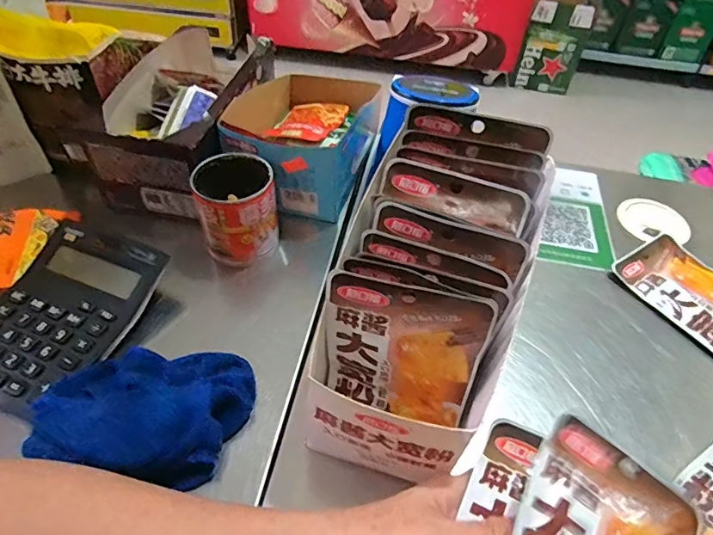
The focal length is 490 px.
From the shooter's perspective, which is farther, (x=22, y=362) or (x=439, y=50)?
(x=439, y=50)

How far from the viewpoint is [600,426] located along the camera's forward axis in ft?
1.130

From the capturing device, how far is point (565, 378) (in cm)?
36.9

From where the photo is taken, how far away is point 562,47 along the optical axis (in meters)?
2.099

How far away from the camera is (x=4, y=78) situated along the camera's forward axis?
410 millimetres

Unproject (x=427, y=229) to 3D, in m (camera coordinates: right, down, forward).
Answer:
(0.040, -0.022, 0.278)

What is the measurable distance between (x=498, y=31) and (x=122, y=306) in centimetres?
209.0

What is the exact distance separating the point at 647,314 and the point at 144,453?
39.3 cm

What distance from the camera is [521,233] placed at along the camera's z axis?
291 millimetres

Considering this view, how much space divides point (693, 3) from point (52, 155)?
2610 millimetres

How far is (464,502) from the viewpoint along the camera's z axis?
0.257 m

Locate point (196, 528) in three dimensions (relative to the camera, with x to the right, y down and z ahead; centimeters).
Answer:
(-7.9, 13.0, 24.5)

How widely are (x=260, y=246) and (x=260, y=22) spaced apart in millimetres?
1852

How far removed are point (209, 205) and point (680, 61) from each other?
8.694 feet

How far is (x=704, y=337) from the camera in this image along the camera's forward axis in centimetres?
39.7

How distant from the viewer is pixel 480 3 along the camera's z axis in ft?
6.430

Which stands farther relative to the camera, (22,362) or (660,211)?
(660,211)

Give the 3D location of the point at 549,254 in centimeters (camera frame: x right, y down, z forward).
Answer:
(17.6, -1.2, 45.1)

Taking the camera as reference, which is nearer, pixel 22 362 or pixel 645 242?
pixel 22 362

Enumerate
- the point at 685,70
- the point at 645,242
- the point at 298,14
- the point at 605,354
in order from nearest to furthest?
the point at 605,354 → the point at 645,242 → the point at 298,14 → the point at 685,70

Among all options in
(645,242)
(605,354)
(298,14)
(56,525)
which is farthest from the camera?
(298,14)

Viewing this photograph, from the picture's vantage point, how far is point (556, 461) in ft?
0.781

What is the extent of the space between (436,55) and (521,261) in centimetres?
204.4
